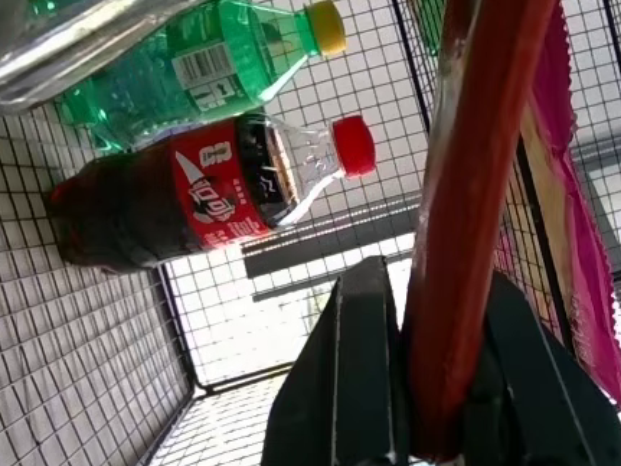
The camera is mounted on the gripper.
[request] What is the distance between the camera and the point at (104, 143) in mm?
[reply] Approximately 342 mm.
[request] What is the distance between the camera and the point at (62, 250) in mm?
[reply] Approximately 284 mm.
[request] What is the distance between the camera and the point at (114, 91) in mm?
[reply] Approximately 311 mm.
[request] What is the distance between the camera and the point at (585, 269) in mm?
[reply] Approximately 182 mm.
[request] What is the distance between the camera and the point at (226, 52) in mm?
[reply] Approximately 301 mm.
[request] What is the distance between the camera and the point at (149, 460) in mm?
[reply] Approximately 306 mm.
